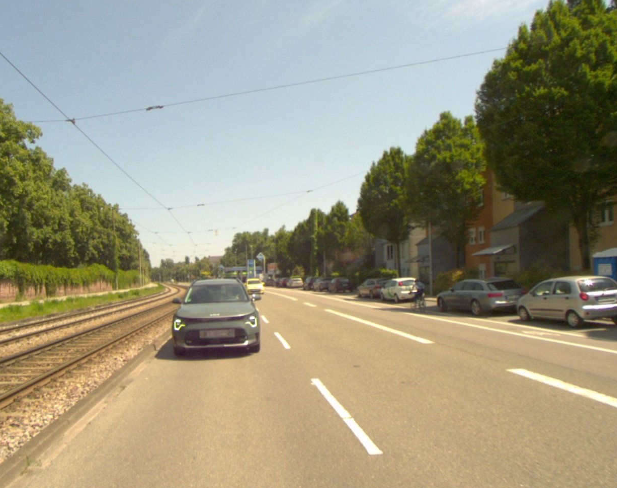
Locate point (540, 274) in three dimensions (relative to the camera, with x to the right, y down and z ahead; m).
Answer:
(10.01, 1.48, 22.84)

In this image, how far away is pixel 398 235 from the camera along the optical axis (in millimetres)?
42606

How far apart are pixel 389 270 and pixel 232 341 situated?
38979 mm

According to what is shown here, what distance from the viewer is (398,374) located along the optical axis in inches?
308

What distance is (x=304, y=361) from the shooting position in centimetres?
907

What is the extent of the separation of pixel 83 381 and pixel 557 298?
14.1 meters

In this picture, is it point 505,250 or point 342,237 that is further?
point 342,237

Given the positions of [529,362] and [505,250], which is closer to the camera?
[529,362]

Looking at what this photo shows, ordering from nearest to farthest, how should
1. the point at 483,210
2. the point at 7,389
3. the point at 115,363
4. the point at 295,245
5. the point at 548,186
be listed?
the point at 7,389 → the point at 115,363 → the point at 548,186 → the point at 483,210 → the point at 295,245

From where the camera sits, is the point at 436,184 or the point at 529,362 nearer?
the point at 529,362

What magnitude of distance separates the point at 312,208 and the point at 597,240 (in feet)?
166

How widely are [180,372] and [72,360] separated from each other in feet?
11.1

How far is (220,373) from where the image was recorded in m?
7.84

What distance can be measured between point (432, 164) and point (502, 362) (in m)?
24.9

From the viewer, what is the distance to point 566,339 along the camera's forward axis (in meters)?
13.5

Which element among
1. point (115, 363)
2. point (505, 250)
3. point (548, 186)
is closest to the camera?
point (115, 363)

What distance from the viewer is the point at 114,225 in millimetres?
74455

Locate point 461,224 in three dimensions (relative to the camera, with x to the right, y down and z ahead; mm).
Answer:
(9941, -1178, 34181)

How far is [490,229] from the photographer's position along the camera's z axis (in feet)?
116

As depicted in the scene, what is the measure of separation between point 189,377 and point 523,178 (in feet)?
61.1

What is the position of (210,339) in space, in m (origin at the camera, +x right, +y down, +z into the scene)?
(-1.93, 1.83, 8.50)

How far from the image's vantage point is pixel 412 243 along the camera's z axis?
4722cm

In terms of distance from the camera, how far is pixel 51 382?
6873 millimetres
